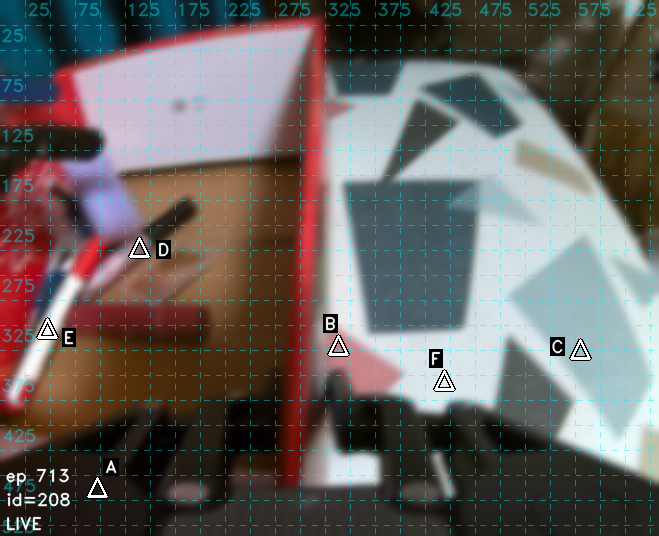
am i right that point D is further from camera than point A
yes

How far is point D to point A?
around 24.8 centimetres

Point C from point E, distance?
around 36.6 centimetres

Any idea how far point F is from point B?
around 6.8 centimetres

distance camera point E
around 21.7 centimetres

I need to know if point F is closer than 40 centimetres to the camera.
yes

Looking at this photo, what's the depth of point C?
around 22.5 centimetres

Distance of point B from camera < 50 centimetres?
yes

